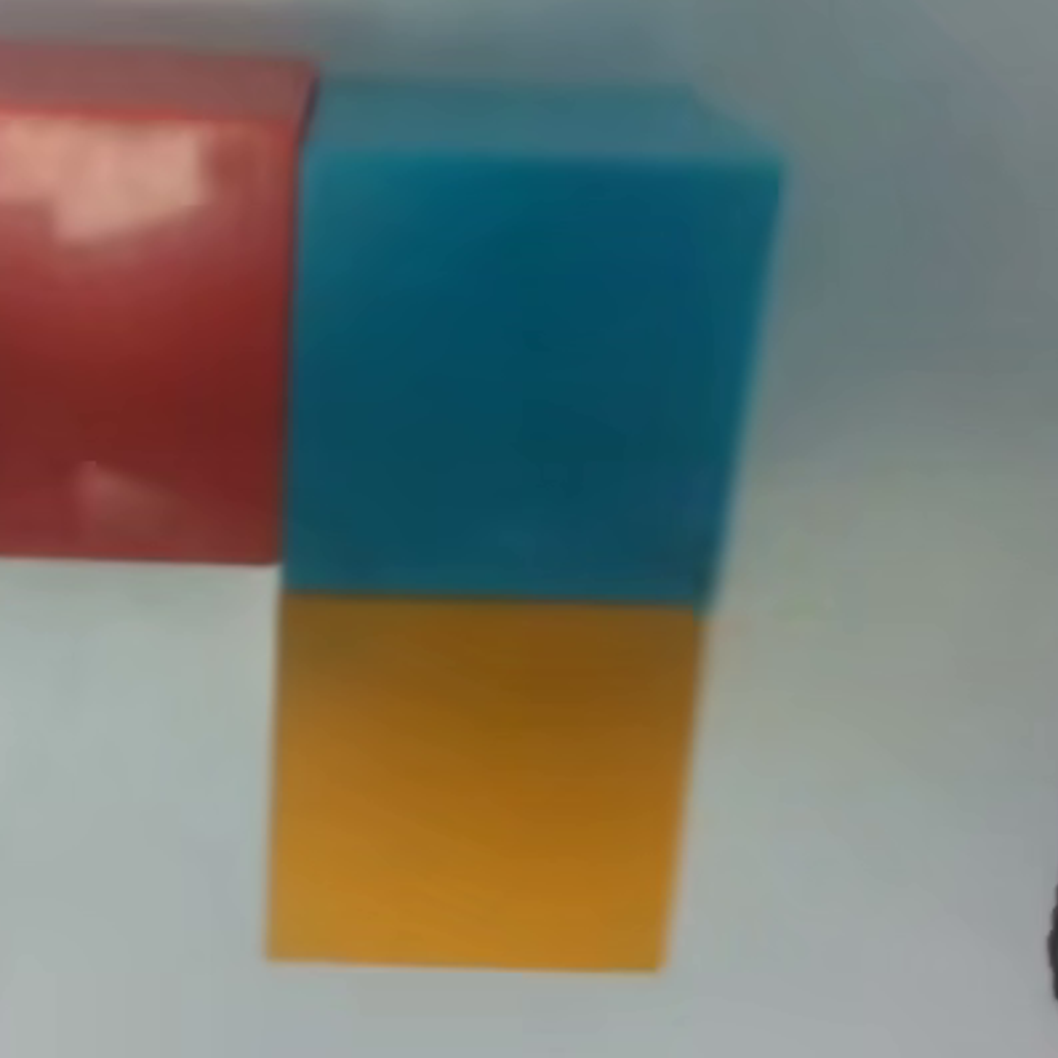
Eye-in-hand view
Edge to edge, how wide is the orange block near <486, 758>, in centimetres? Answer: 3.7
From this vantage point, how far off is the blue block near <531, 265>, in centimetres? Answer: 12.9
